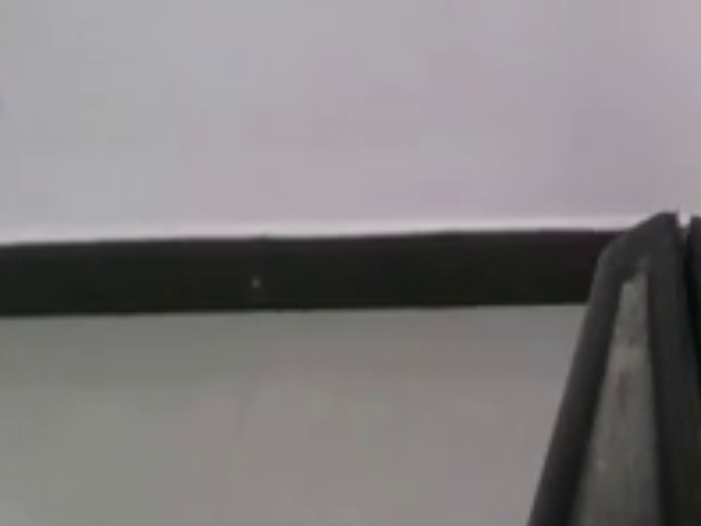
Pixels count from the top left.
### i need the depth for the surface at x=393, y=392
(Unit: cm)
Somewhere near 69 centimeters.

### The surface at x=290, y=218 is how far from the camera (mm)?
Approximately 710 millimeters.

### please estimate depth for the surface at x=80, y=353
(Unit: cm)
The surface at x=80, y=353 sits about 74 centimeters away.

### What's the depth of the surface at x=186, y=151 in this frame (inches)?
Roughly 27 inches from the viewpoint.

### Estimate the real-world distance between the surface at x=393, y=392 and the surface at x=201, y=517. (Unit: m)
0.13 meters

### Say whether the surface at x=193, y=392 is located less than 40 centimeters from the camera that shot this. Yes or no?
no

